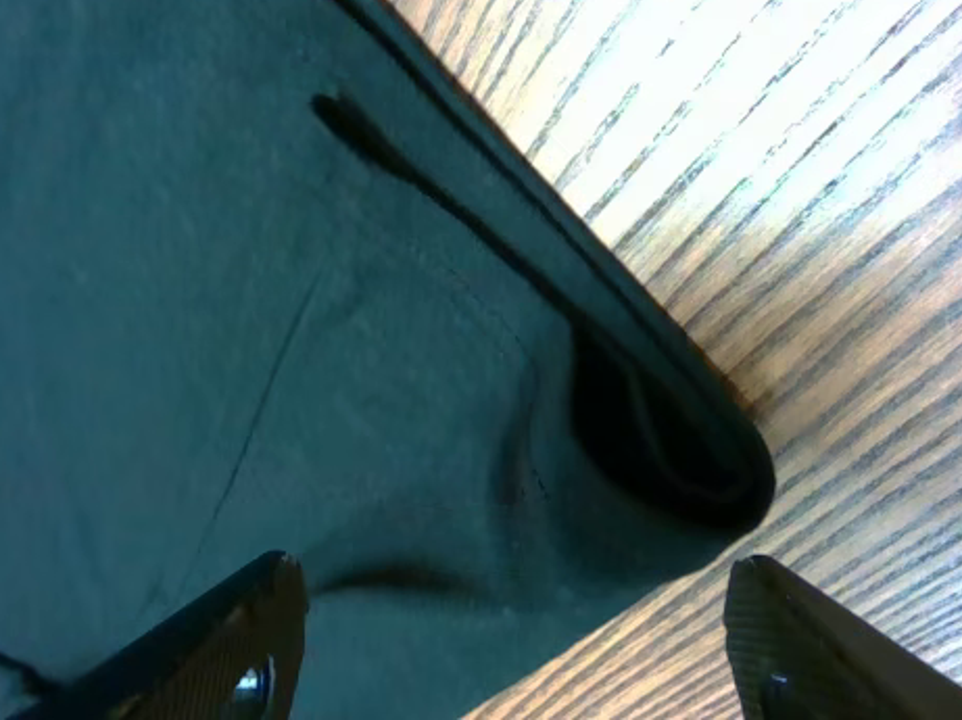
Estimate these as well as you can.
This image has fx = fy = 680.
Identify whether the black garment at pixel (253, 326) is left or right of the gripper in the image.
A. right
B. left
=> B. left
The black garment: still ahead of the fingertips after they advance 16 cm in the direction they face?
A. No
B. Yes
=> A. No
